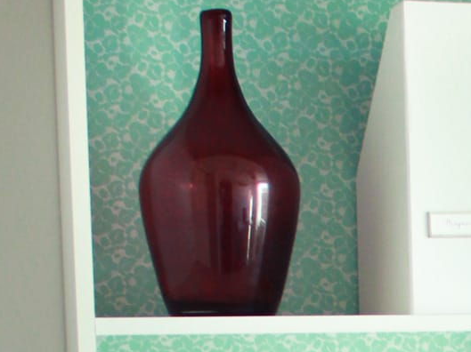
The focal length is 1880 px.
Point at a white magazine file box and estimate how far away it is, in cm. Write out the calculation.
Pixel: (438, 165)
Edge pixels: (432, 312), (449, 3)
Size in pixels = √((449 − 432)² + (312 − 3)²) = 309 px
Physical size ≈ 30.3 cm
Distance = focal length × physical size ÷ size in pixels = 1880 × 30.3 ÷ 309 = 184.3 cm
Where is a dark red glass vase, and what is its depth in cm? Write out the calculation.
Pixel: (219, 197)
Edge pixels: (215, 10), (225, 315)
Size in pixels = √((225 − 215)² + (315 − 10)²) = 305 px
Physical size ≈ 29.6 cm
Distance = focal length × physical size ÷ size in pixels = 1880 × 29.6 ÷ 305 = 182.5 cm
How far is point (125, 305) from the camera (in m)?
1.992
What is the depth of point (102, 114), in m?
1.994
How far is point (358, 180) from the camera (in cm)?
204.7
